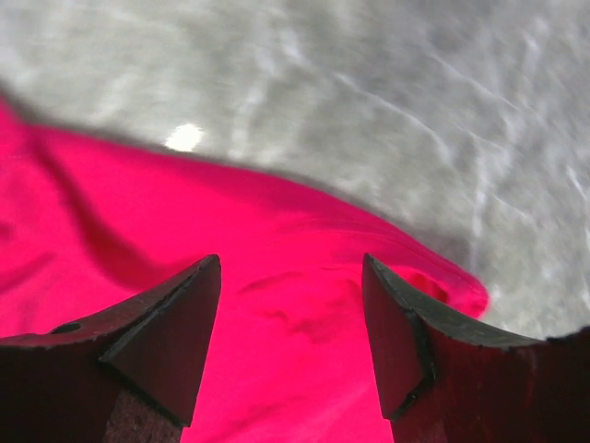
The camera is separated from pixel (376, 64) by 19.4 cm.
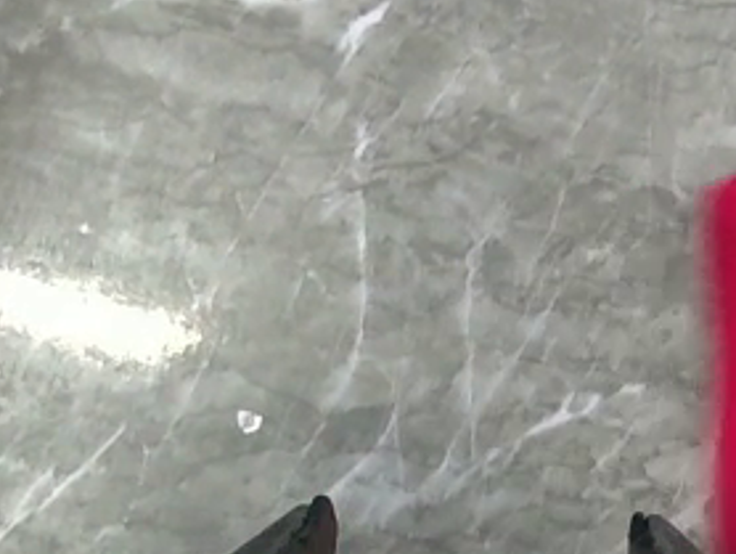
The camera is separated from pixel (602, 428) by 32.0 cm.
